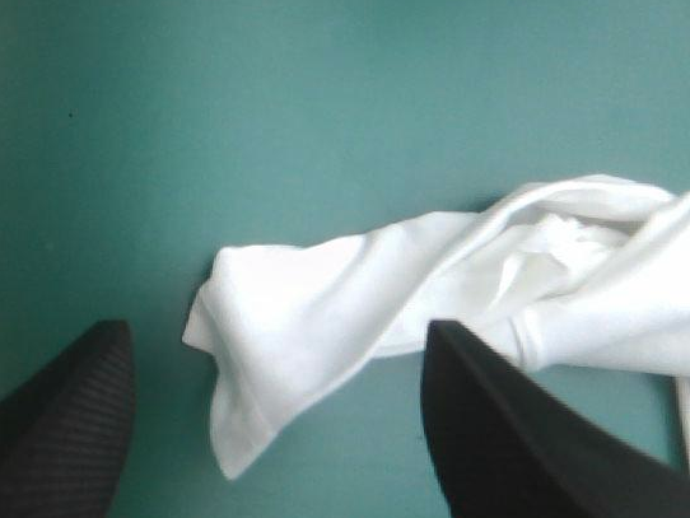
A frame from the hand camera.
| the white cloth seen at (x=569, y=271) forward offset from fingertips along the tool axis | 7.1 centimeters. |
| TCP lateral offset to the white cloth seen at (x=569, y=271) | 8.8 centimeters to the right. |
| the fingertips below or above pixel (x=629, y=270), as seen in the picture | Below. |
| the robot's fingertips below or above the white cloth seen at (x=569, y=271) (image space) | Below. |
